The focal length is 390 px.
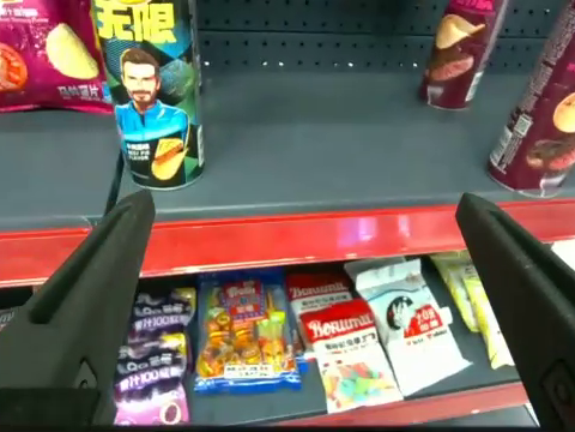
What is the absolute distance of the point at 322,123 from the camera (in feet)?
1.44

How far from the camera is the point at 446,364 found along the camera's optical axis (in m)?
0.67

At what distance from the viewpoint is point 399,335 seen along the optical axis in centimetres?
67.9

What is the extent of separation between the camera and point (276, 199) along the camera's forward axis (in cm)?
31.6

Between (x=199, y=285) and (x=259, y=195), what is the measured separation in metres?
0.43

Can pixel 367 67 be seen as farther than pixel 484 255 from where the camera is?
Yes

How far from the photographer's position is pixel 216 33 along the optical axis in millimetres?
510

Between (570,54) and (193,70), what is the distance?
11.09 inches

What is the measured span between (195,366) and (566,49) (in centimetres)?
60.2

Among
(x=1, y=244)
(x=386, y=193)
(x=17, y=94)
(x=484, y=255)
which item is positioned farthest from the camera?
(x=17, y=94)

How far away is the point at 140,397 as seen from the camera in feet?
1.87

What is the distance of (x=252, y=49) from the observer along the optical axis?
0.53 m

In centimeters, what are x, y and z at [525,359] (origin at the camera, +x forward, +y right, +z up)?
(9.6, 5.7, -3.4)

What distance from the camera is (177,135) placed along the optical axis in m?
0.30

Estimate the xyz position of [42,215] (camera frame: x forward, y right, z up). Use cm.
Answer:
(28.4, -17.8, 0.0)

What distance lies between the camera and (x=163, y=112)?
0.28 m

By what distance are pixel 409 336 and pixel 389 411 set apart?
125 mm

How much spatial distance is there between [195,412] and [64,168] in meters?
0.41

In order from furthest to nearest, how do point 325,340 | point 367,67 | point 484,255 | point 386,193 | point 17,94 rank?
1. point 325,340
2. point 367,67
3. point 17,94
4. point 386,193
5. point 484,255

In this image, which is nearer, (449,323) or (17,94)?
(17,94)

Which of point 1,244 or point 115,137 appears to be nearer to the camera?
point 1,244

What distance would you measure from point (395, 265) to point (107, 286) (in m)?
0.70

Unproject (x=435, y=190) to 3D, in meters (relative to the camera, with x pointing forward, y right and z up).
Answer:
(0.346, 0.127, 0.022)
